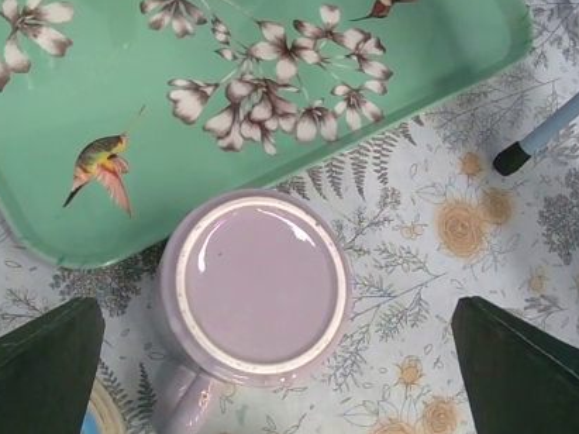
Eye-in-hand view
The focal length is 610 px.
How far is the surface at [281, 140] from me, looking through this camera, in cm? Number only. 42.3
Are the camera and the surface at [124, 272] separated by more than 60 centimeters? no
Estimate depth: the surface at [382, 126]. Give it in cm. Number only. 44.8
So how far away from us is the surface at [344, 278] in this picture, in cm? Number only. 32.3
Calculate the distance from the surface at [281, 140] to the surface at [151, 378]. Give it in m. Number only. 0.180
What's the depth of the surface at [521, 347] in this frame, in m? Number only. 0.108
